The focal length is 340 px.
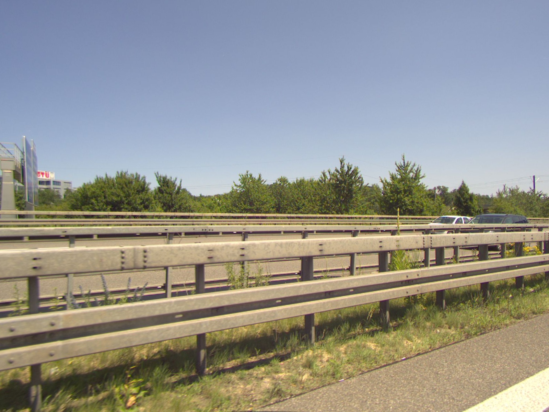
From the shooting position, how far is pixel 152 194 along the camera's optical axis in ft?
137

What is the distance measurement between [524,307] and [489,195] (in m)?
59.2

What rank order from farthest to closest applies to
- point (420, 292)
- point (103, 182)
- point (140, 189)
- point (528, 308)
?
point (140, 189) > point (103, 182) > point (528, 308) > point (420, 292)

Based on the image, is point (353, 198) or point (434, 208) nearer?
point (353, 198)

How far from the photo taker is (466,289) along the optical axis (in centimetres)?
638

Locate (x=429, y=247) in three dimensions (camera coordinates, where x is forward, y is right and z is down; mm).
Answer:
(4982, 2258, 579)

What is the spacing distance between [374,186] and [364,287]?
39.7m

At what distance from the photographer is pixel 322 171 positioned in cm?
3410

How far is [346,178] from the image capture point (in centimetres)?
3390

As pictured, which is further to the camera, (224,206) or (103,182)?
(224,206)

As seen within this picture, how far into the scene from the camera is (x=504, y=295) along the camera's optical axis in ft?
18.2

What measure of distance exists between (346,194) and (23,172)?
27.5 m

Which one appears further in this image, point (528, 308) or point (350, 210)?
point (350, 210)

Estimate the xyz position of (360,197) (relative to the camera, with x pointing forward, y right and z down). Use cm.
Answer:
(3569, 898, -85)

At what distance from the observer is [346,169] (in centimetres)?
3368

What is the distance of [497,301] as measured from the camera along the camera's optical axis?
18.9ft

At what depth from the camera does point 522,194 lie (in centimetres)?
5396

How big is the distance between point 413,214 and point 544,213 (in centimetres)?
3716

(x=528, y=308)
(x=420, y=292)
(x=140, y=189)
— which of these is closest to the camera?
(x=420, y=292)

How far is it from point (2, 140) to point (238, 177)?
29.4 meters

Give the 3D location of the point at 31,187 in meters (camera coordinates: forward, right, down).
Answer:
(28.87, -21.21, -1.56)

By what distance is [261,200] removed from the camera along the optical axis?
157 ft

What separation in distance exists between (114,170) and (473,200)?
4778cm
